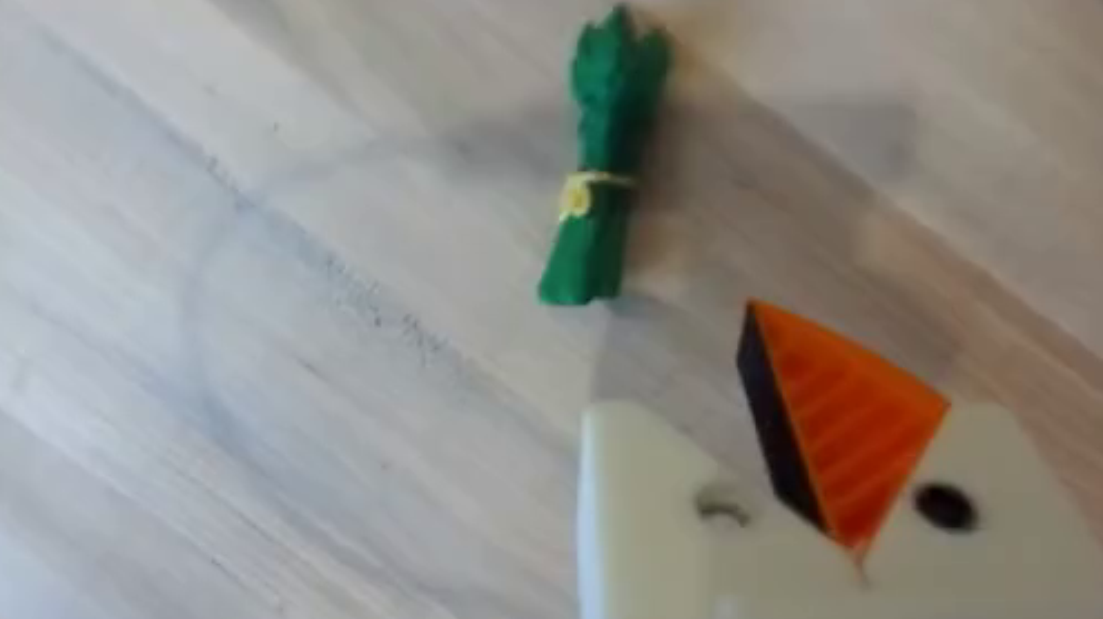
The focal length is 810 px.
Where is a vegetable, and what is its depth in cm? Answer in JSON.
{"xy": [600, 159], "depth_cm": 28.9}
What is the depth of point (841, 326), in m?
0.306
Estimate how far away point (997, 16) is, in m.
0.290
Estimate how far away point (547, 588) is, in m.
0.325
